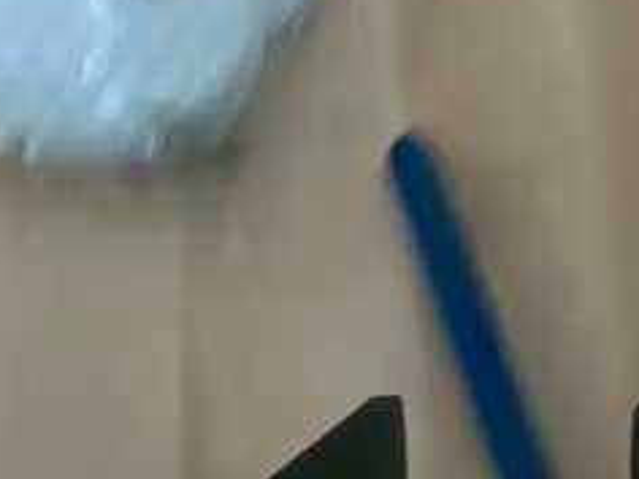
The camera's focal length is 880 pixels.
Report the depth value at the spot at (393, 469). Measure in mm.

90 millimetres

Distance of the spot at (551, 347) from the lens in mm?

175 millimetres

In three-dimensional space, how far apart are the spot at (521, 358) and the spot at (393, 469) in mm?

90 millimetres

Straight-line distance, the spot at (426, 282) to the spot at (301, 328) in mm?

27 millimetres

